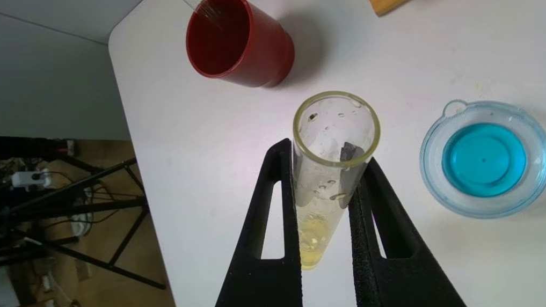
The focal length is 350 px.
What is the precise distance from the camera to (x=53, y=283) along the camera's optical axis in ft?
7.423

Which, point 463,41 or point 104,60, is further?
point 104,60

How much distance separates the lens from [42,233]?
2.264m

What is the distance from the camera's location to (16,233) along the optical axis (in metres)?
1.226

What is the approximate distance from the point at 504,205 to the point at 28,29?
63.1 centimetres

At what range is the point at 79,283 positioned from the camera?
6.883 feet

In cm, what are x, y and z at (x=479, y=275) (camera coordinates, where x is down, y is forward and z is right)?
(10.5, 28.6, 17.9)

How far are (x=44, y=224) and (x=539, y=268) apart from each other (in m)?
2.628

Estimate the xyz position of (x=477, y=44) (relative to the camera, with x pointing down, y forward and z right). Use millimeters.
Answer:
(-95, 294, 178)

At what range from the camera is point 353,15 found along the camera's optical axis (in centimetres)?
35.7

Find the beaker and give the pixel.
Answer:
[538,162]

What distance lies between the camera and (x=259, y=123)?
1.366 feet

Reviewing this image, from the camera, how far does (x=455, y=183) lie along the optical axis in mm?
296

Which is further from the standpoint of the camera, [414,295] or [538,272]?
[538,272]

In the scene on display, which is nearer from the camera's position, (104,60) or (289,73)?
(289,73)

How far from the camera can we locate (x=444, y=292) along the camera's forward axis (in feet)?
0.230

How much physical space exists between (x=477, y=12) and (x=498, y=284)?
0.770 feet

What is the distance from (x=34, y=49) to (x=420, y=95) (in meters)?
0.576
